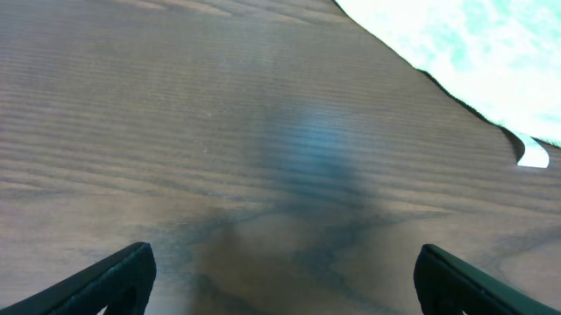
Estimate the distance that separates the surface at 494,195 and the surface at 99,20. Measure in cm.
34.5 centimeters

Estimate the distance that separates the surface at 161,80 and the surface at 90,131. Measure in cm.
6.2 centimeters

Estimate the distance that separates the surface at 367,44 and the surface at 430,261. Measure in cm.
22.7 centimeters

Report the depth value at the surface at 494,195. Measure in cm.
20.3 centimeters

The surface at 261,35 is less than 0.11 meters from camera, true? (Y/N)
N

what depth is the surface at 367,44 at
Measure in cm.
26.3 centimeters

